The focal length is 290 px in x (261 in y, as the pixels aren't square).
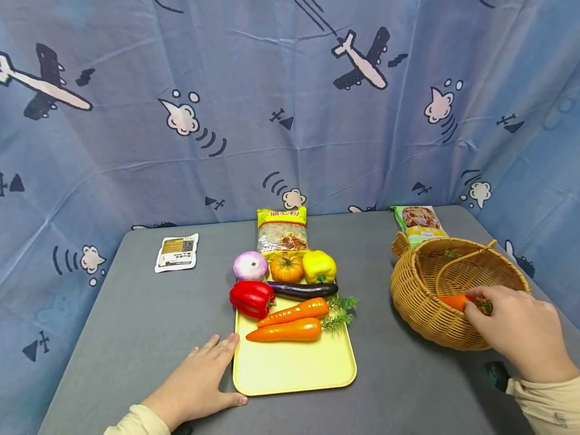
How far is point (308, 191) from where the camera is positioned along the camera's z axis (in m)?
0.811

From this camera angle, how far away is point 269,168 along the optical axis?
2.505 ft

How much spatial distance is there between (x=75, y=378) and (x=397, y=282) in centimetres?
63.4

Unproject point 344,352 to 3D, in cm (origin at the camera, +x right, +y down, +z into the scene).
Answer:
(10.2, 28.1, 54.2)

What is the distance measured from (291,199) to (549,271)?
2.093 feet

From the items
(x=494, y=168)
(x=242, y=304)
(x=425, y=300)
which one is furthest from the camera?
(x=494, y=168)

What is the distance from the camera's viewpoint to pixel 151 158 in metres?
0.703

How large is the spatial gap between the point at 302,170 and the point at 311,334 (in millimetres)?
441

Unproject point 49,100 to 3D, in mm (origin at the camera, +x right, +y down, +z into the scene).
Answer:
(-458, -246, 557)

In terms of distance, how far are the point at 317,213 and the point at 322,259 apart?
0.802 feet

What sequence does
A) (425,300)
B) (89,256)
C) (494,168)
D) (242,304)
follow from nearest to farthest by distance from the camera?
(425,300) → (242,304) → (89,256) → (494,168)

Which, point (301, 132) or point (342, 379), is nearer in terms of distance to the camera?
point (342, 379)

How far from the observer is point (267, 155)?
733 millimetres

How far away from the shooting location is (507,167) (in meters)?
0.726

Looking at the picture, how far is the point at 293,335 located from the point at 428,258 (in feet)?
1.213

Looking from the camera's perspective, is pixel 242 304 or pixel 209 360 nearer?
pixel 209 360

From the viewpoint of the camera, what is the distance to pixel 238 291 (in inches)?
23.29

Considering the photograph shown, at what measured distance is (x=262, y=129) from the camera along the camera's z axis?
686 millimetres

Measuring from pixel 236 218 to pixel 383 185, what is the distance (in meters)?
0.437

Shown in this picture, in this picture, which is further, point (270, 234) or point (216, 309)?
point (270, 234)

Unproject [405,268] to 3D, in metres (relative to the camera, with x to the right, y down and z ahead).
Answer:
(0.224, 0.109, 0.557)

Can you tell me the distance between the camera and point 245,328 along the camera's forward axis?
588mm

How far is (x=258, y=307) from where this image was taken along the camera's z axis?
57.6 centimetres
